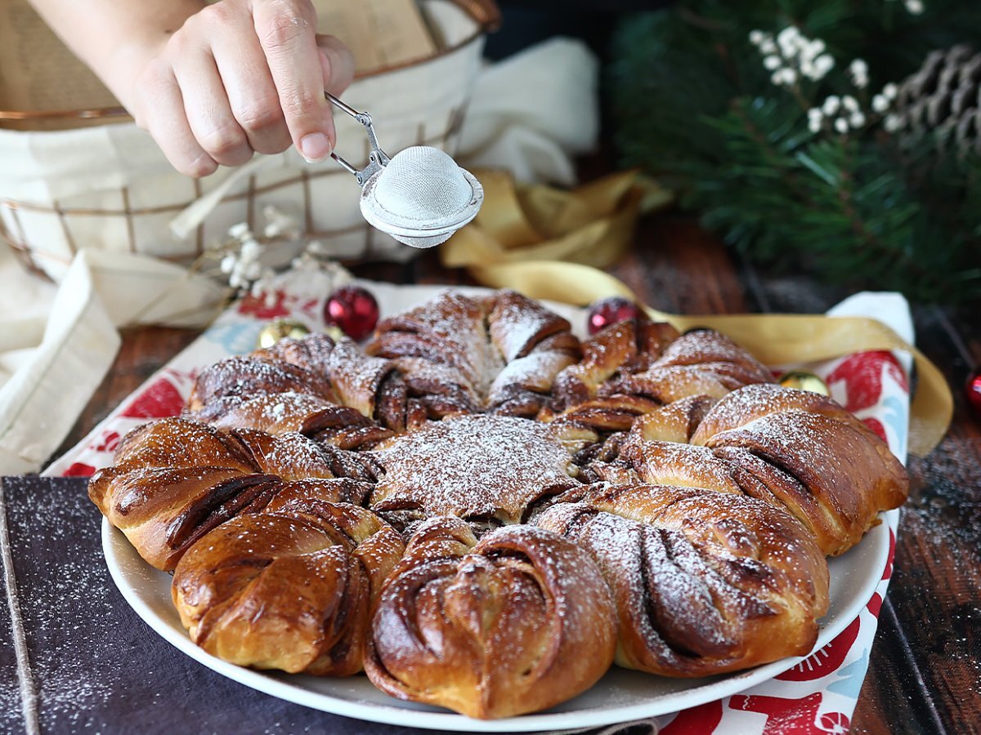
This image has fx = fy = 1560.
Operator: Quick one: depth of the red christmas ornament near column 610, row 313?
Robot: 0.801 m
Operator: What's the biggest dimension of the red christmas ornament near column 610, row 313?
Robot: 0.027 m
